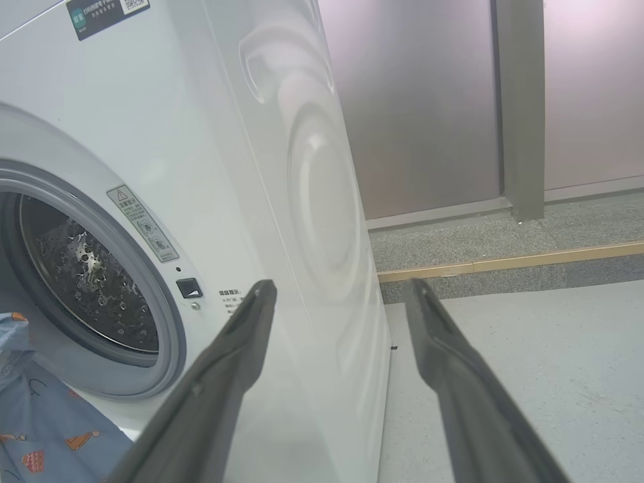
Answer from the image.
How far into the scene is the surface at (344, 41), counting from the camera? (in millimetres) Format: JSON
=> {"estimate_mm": 1080}
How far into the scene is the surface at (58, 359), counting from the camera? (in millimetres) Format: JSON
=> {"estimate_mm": 502}
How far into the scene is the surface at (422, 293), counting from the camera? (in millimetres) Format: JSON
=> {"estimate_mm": 101}
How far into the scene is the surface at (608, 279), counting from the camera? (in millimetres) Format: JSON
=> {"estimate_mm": 837}
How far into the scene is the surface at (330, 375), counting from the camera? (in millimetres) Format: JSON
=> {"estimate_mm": 410}
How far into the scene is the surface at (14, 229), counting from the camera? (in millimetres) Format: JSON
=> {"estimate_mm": 483}
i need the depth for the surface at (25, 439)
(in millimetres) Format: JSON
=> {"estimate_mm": 329}
